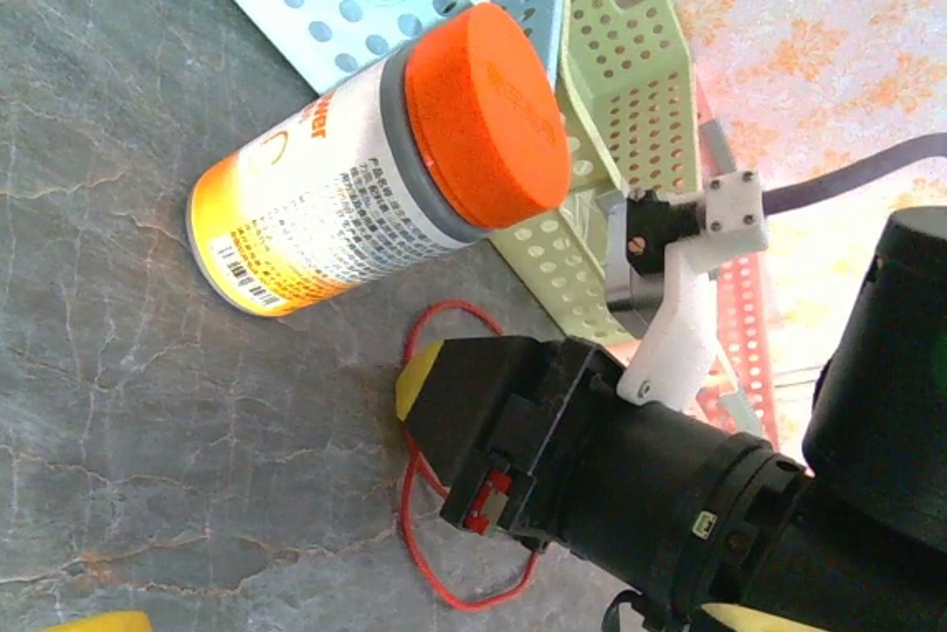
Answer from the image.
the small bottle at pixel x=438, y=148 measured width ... 4.9 cm
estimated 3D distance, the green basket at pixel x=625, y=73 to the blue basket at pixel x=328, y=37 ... 39.3 cm
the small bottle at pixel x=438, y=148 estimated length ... 11.4 cm
